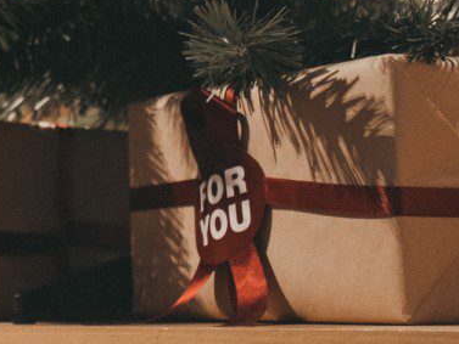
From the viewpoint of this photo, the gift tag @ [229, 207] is 45.4 inches away.
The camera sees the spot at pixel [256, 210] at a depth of 44.9 inches.
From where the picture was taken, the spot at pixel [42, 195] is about 50.9 inches away.
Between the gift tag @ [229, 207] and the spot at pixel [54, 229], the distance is 6.9 inches.
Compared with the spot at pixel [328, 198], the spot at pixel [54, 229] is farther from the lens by 6.9 inches.
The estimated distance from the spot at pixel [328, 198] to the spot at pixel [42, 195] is 9.6 inches.
